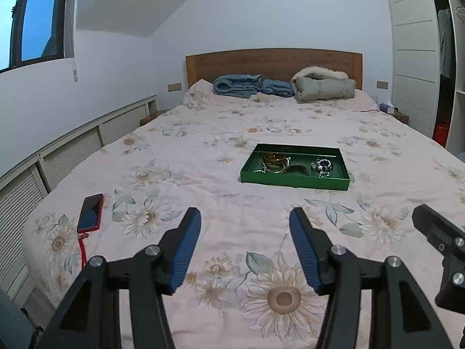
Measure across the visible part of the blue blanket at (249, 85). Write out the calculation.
Actual span ≈ 67.1 cm
Edges: (213, 85), (291, 87)
Span in the image = √((291 - 213)² + (87 - 85)²) = 78 px
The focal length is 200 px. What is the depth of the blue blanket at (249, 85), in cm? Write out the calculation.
Depth = focal length × actual span / span in the image = 200 × 67.1 / 78 = 172.1 cm
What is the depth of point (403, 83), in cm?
160.4
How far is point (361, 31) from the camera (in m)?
1.592
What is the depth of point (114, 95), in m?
1.437
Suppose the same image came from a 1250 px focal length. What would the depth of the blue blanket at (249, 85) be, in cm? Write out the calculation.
Depth = focal length × actual span / span in the image = 1250 × 67.1 / 78 = 1075.3 cm
